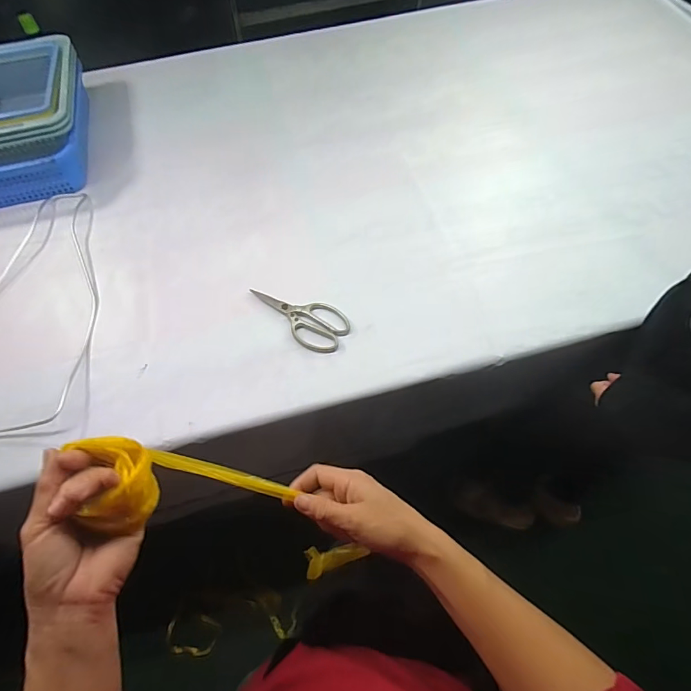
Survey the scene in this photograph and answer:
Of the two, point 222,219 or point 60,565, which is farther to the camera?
point 222,219

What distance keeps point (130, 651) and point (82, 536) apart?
1.13m

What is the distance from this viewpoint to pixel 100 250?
87.8cm

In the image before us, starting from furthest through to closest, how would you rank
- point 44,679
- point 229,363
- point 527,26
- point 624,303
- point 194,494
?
1. point 527,26
2. point 194,494
3. point 624,303
4. point 229,363
5. point 44,679

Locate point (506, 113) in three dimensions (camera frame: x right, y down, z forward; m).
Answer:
(0.392, -0.570, 1.068)

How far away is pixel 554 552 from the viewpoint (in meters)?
1.27

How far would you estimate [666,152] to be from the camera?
40.21 inches

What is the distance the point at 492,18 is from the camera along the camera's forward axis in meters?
1.45

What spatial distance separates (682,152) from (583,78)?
32.6 centimetres

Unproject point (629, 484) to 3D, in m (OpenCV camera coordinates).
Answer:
(0.675, 0.332, 1.051)

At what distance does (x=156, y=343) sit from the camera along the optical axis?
75.3cm

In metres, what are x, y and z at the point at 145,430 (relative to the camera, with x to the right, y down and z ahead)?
(-0.331, 0.140, 0.666)

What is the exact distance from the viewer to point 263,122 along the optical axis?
44.98 inches

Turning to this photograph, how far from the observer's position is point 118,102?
1.19 m

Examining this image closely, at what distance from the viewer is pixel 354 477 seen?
0.37 meters

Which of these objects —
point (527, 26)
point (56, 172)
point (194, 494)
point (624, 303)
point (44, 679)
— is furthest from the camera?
point (527, 26)

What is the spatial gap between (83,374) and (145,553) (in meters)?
0.71

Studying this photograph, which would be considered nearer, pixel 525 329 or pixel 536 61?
pixel 525 329

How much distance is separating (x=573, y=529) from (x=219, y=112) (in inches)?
60.82

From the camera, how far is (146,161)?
104.2 centimetres

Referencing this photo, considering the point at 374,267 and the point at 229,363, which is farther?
the point at 374,267

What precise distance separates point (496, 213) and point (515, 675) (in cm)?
82.1

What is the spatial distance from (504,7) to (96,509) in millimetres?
1881
